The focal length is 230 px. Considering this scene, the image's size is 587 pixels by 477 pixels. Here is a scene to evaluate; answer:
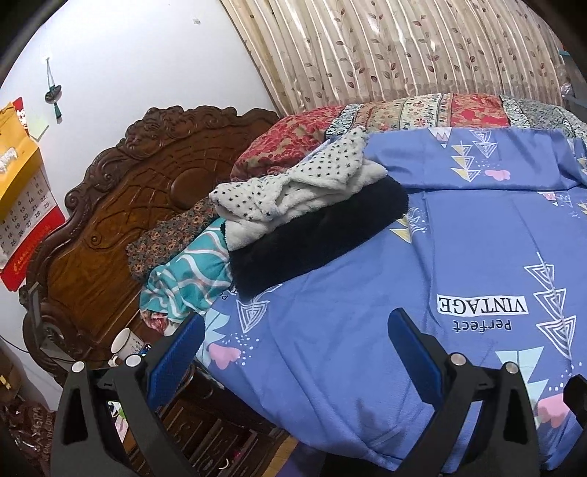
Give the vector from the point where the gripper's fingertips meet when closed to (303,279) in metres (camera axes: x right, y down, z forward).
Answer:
(0.020, 0.027, 0.346)

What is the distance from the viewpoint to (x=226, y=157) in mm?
1016

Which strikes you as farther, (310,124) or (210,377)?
(310,124)

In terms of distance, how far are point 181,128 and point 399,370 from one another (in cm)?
107.5

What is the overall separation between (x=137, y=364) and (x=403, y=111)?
0.883m

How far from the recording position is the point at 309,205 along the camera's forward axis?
1.613 feet

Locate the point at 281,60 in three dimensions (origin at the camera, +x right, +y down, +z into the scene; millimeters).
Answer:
(-86, -1221, 1069)

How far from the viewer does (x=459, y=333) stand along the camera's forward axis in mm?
239

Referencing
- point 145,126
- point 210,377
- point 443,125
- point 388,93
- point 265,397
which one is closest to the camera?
point 265,397

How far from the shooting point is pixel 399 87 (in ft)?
3.045

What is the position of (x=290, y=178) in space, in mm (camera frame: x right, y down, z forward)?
(-9, -157, 476)

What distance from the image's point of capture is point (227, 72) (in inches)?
38.75

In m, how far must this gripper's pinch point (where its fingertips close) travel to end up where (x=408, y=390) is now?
0.212

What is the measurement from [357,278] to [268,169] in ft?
1.986

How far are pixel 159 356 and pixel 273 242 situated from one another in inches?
16.16

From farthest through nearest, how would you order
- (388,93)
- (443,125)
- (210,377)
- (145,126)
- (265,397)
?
(388,93) → (145,126) → (443,125) → (210,377) → (265,397)

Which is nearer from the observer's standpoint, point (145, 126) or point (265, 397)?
point (265, 397)

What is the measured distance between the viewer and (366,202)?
0.493 m

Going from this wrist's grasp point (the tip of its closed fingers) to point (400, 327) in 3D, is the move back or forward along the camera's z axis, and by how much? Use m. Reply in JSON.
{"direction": "back", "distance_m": 0.034}

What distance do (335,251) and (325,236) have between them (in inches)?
1.54

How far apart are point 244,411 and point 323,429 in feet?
1.394

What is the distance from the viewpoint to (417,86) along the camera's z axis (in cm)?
87.6

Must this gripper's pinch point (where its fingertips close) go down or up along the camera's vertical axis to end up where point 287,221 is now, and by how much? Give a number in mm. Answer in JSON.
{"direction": "up", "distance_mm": 97}

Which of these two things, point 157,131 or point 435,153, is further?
point 157,131

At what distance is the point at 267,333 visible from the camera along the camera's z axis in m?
0.396

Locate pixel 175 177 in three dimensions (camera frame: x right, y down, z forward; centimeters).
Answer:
(-48.9, -30.2, 80.0)

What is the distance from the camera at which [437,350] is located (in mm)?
72
